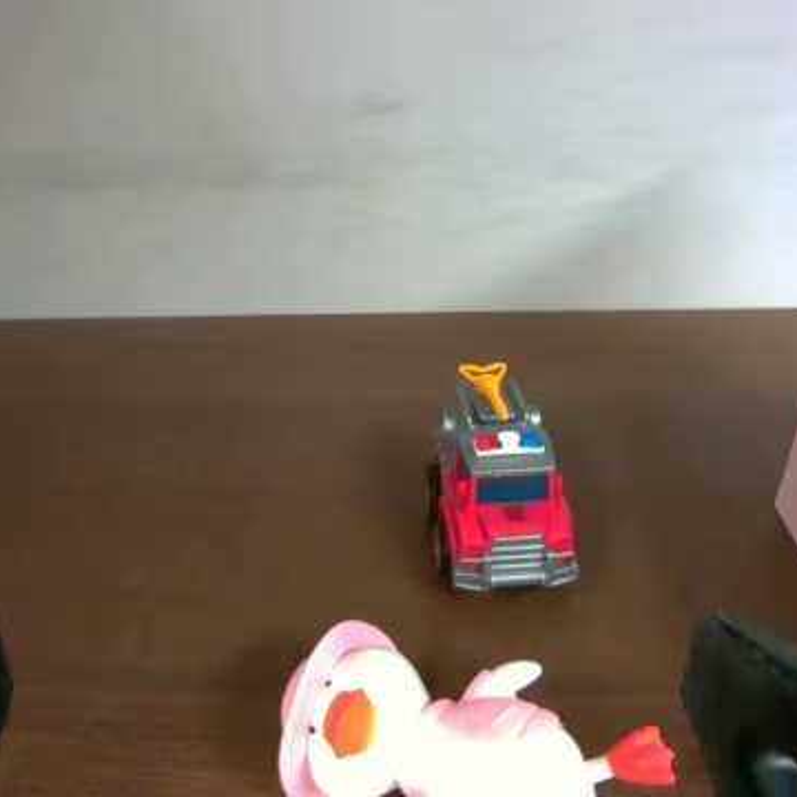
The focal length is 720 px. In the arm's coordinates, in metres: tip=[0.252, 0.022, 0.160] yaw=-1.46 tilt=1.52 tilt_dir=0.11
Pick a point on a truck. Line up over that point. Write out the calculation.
Truck: at (499, 512)
Spot straight below the gripper: below the image
Error right in the image ≈ 0.061 m
Error up in the image ≈ 0.193 m
Image right, in the arm's axes = (cos(yaw), sin(yaw)) = (cos(-1.46), sin(-1.46)) = (0.111, -0.994)
Image up, in the arm's axes = (-sin(yaw), cos(yaw)) = (0.994, 0.111)
Move = error right × image right + error up × image up = 0.061 × (0.111, -0.994) + 0.193 × (0.994, 0.111) = (0.199, -0.039) m
Target = tip + move = (0.252, 0.022) + (0.199, -0.039) = (0.451, -0.017) m
Length of the move = √(0.199² + (-0.039)²) = 0.203 m
Lined up before moving (within 0.02 m)? 0.203 ≥ 0.02, so no
